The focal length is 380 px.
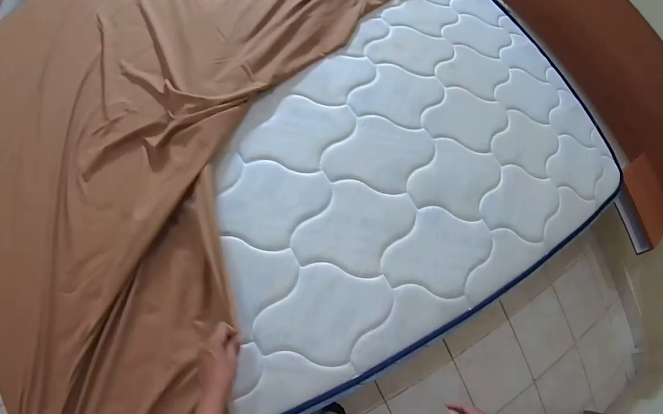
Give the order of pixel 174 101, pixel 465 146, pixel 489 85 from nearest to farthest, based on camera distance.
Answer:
pixel 174 101 → pixel 465 146 → pixel 489 85

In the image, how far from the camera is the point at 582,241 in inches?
59.59

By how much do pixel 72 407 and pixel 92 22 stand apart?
112.6cm

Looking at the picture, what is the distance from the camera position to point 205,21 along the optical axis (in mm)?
946

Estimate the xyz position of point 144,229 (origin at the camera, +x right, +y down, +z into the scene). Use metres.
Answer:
(-0.385, 0.038, 0.715)

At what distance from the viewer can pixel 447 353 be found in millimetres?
1253

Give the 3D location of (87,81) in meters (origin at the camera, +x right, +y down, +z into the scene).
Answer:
(-0.652, -0.385, 0.856)

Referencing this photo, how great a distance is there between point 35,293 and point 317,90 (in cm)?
84.4

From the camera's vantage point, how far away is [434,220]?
86.9 centimetres

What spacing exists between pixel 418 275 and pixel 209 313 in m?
0.44

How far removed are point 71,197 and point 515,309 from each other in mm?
1548

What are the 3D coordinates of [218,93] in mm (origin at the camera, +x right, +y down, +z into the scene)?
(-262, -284, 861)

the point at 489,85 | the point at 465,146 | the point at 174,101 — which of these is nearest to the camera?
the point at 174,101

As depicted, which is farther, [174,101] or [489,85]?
[489,85]

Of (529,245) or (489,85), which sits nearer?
(529,245)

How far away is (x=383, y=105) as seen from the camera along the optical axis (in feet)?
3.15

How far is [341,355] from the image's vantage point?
0.72 metres

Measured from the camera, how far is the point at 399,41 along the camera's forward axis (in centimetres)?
106.4

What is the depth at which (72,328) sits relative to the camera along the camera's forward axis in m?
0.64

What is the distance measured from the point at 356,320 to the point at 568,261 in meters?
1.26

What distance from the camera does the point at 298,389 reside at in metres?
0.67

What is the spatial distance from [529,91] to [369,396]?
1.16 m
